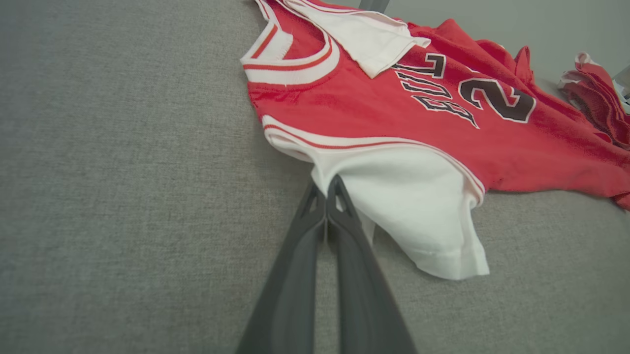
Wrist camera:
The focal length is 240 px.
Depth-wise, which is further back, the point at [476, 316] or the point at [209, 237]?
The point at [476, 316]
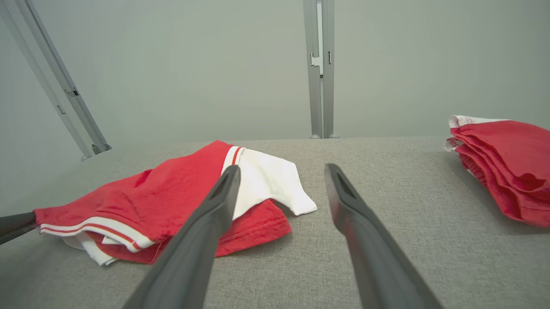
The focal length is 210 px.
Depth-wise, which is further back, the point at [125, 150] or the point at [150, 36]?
The point at [150, 36]
